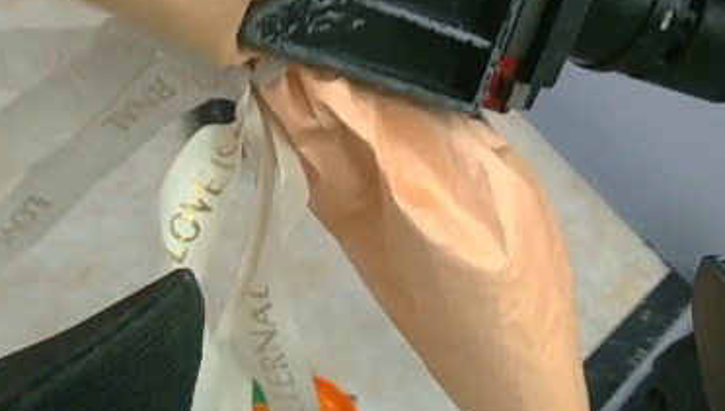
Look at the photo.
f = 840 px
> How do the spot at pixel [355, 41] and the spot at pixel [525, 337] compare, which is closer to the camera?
the spot at pixel [355, 41]
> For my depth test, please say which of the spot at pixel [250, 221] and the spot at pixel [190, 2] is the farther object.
the spot at pixel [250, 221]
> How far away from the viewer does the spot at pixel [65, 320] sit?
0.589 meters
